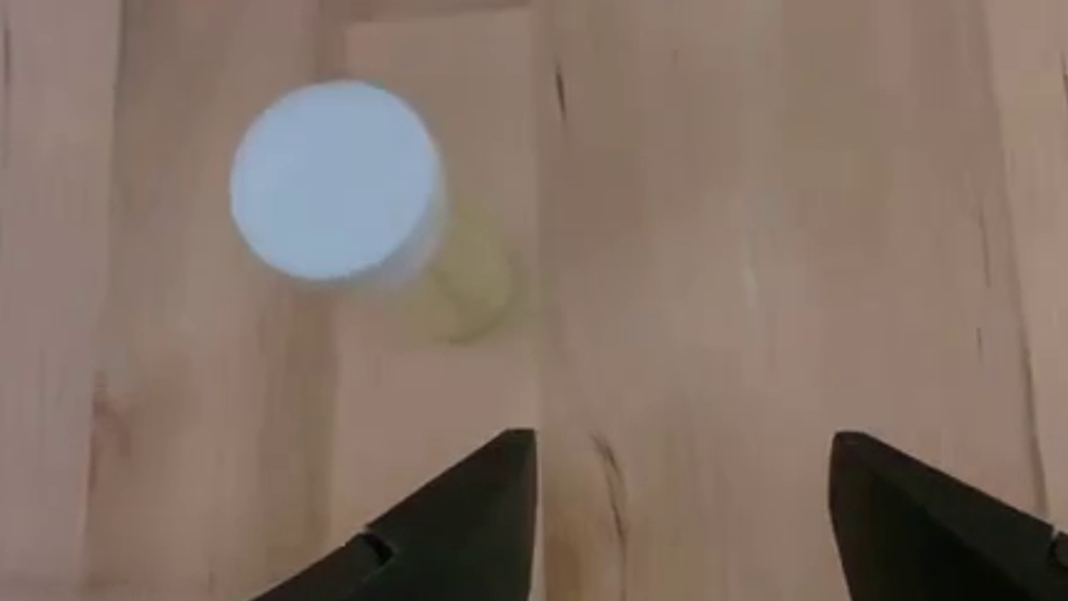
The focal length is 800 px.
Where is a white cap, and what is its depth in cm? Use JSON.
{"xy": [339, 189], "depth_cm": 10.1}
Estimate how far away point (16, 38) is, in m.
0.175
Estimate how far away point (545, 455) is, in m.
0.154
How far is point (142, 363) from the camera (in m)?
0.162
